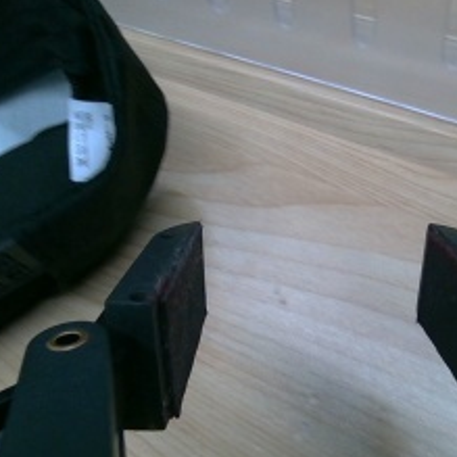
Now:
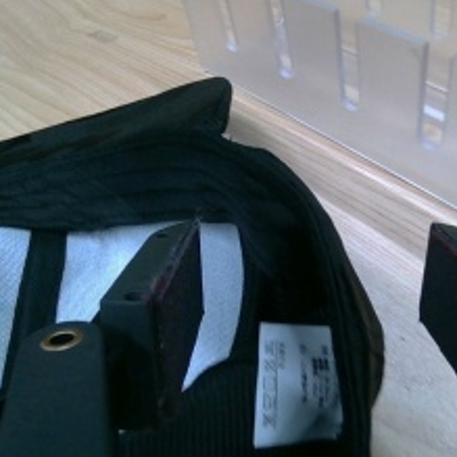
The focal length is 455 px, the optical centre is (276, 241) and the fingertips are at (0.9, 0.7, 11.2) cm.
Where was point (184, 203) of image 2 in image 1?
[21, 67]
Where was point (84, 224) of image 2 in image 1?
out of view
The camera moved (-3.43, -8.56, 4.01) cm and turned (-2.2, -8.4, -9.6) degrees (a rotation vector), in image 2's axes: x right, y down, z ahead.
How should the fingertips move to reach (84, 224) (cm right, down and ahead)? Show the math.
Same point in image 1: out of view, so can't triangulate
Depth by eye ~ 19.9 cm
Right of the camera = (x - centre x) * depth / focal length = (84 - 276) * 19.9 / 455 = -8.4 cm
Down from the camera = (y - centre y) * depth / focal length = (224 - 241) * 19.9 / 455 = -0.7 cm
From the fingertips = (right, down, depth) - fingertips = (-8.4, -0.7, 19.9) - (0.9, 0.7, 11.2) = (-9.3, -1.4, 8.7) cm
Between the fingers? no
